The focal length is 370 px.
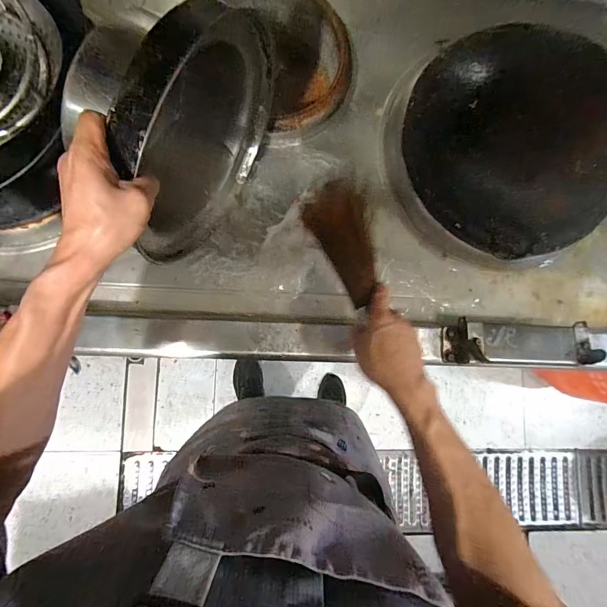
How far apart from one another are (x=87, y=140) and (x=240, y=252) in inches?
13.02

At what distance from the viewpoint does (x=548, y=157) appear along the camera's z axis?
53.5cm

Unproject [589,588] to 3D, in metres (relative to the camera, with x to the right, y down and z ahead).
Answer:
(1.057, 1.053, 1.357)

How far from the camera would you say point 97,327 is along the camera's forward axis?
1.869ft

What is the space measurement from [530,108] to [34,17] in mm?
738

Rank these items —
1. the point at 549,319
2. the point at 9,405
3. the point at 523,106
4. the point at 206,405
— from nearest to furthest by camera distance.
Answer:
the point at 9,405 → the point at 523,106 → the point at 549,319 → the point at 206,405

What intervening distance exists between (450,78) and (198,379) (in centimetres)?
117.7

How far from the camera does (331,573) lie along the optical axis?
0.225 meters

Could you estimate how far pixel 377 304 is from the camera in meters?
0.479

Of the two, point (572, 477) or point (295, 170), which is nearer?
point (295, 170)

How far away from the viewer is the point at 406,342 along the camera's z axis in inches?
17.41

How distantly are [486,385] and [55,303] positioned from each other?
1.464 m

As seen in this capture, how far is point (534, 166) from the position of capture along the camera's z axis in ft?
1.792

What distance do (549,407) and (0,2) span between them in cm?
188.1

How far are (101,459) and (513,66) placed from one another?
1.544 meters

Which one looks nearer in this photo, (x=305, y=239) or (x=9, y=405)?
(x=9, y=405)

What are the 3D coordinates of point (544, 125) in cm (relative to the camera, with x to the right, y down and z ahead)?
(34.8, -25.7, 53.0)

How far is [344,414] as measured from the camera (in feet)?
2.515

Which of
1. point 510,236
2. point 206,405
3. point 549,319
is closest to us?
point 510,236

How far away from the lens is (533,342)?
0.593 meters

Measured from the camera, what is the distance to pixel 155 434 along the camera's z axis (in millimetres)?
1313

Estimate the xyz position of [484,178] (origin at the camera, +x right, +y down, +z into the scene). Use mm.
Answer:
(286, -197, 581)

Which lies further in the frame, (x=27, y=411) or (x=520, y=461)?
(x=520, y=461)
